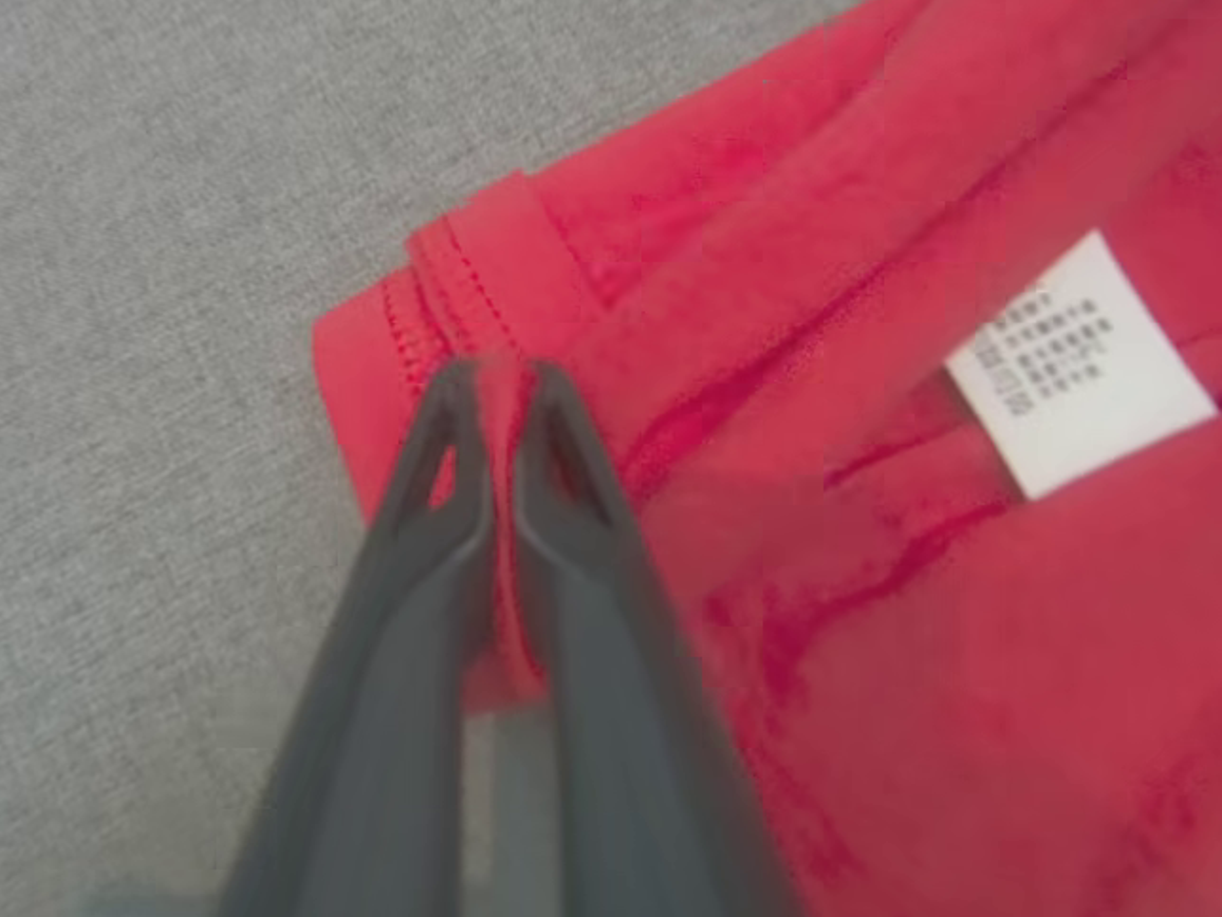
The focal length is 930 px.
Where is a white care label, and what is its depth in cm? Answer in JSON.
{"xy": [1082, 365], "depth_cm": 11.8}
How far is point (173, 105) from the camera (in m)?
0.153
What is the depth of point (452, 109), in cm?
14.5
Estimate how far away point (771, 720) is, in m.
0.111
